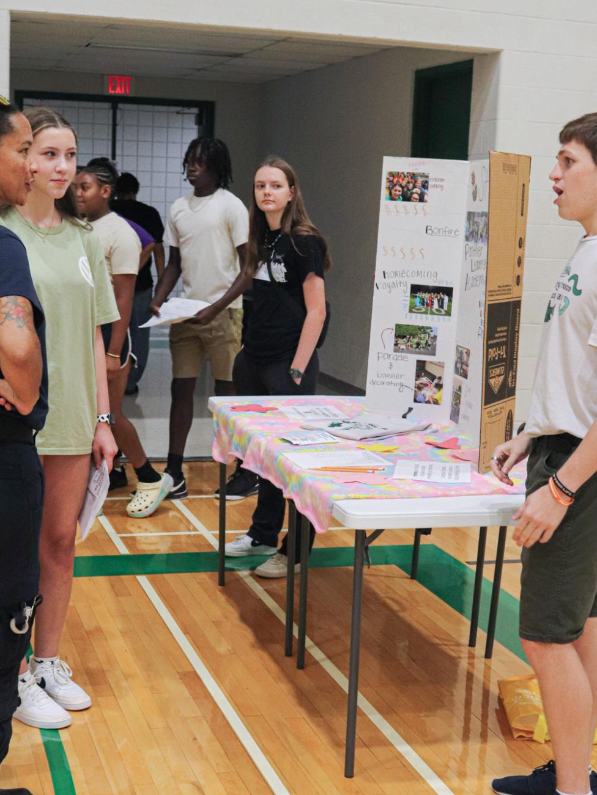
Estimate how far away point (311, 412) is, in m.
4.04
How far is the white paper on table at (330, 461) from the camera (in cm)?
336.3
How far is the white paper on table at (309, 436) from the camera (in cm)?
361.7
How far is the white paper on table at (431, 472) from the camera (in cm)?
326.2
